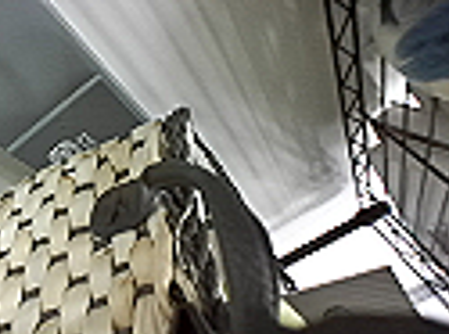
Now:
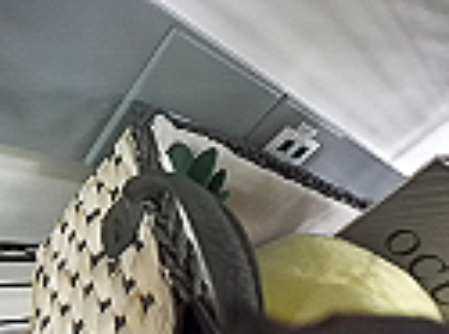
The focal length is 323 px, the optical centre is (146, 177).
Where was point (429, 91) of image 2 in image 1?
[281, 189]
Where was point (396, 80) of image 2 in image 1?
[259, 172]
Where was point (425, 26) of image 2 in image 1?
[276, 139]
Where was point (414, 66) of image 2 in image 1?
[271, 166]
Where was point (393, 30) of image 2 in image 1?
[255, 134]
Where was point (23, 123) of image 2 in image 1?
out of view
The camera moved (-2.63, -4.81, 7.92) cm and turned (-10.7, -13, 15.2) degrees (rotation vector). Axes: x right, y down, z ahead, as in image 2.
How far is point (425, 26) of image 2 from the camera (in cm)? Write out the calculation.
Same point in image 1: (276, 139)
Lens distortion: small
Without the rotation = (276, 139) rotated by (10.7, 13, -15.2) degrees = (354, 16)
Shift in x = 354 - 425 = -71 px
Pixels from centre = 354 - 146 = 208 px
Depth = (focal length * move right - pixels from centre * move ahead) / shift = (323 * (-2.63) - 208 * 7.92) / (-71) = (-849.49 - 1647.36) / (-71) = -2496.85 / (-71) = 35.2 cm
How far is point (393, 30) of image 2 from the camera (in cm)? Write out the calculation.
Same point in image 1: (255, 134)
Lens distortion: small
Without the rotation = (255, 134) rotated by (10.7, 13, -15.2) degrees = (326, 19)
Shift in x = 326 - 393 = -67 px
Pixels from centre = 326 - 146 = 180 px
Depth = (focal length * move right - pixels from centre * move ahead) / shift = (323 * (-2.63) - 180 * 7.92) / (-67) = (-849.49 - 1425.6) / (-67) = -2275.09 / (-67) = 34.0 cm
